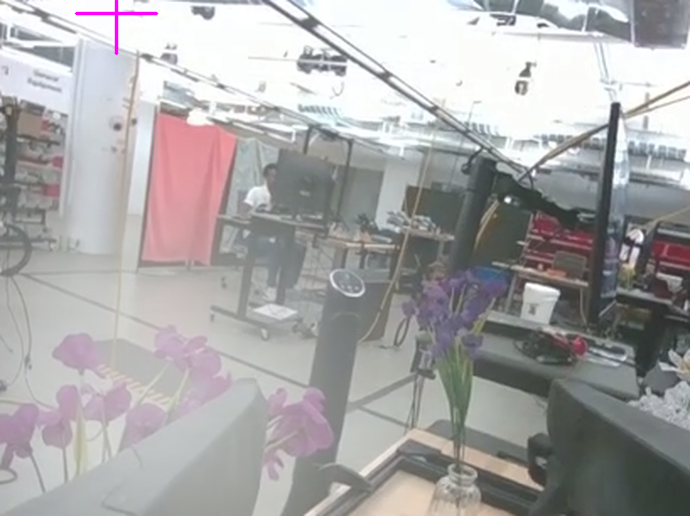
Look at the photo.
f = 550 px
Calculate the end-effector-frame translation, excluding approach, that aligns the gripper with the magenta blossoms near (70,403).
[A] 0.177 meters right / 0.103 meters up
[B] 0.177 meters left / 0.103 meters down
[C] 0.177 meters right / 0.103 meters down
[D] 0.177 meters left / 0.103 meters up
[B]
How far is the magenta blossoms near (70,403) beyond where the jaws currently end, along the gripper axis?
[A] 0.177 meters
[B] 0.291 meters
[A]
